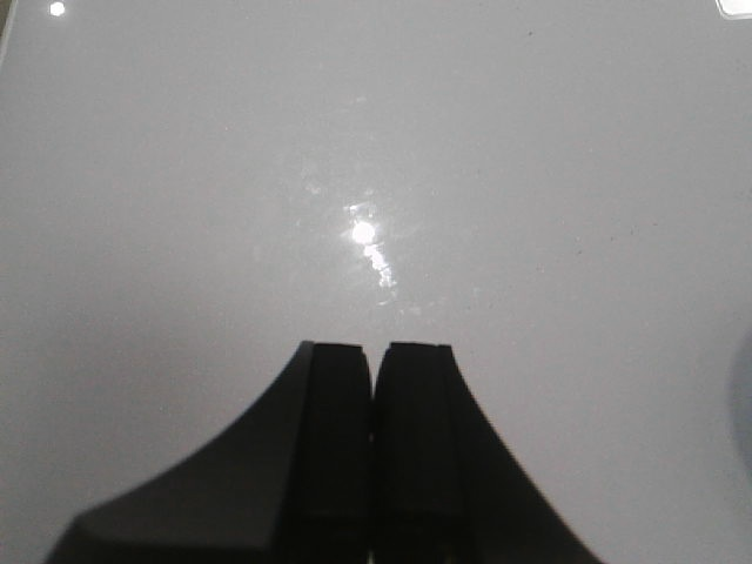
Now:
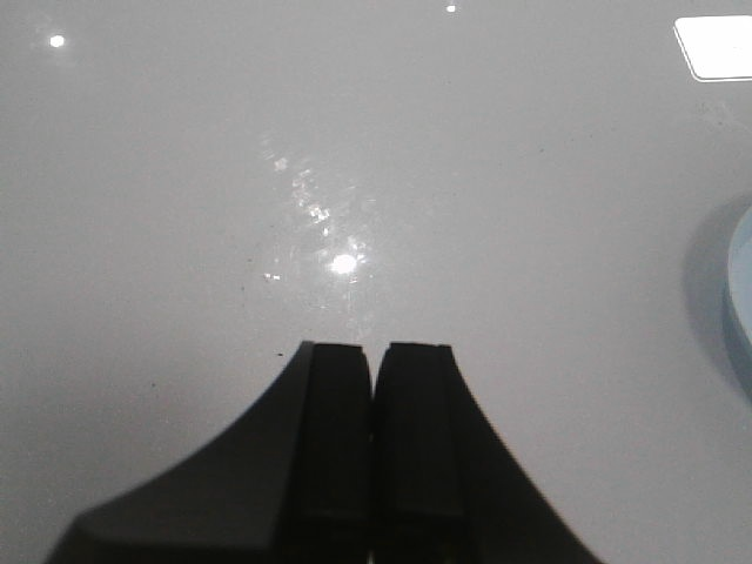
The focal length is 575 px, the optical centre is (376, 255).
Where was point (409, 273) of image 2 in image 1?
hidden
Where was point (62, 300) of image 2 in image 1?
[104, 446]
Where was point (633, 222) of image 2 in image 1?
[678, 337]
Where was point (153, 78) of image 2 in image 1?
[170, 178]
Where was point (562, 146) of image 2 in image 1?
[599, 245]
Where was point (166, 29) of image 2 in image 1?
[178, 117]
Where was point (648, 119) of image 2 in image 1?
[690, 209]
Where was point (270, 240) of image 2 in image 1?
hidden
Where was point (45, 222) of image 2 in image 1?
[78, 356]
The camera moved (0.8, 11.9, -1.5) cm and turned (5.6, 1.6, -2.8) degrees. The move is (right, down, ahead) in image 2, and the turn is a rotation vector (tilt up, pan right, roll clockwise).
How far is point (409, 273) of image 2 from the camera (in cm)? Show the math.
Match in image 1: hidden, so can't triangulate
Estimated depth: about 36.6 cm
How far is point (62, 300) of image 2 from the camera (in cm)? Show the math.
Match in image 1: (104, 446)
Lens distortion: small
Without the rotation = (104, 446) rotated by (-5.6, -1.6, 2.8) degrees = (62, 499)
Parallax in y = 499 - 300 = 199 px
Pixels from centre = 499 - 255 = 244 px
Depth = (focal length * move down - pixels from centre * move ahead) / parallax = (575 * 11.9 - 244 * (-1.5)) / 199 = (6842.5 - (-366)) / 199 = 7208.5 / 199 = 36.2 cm
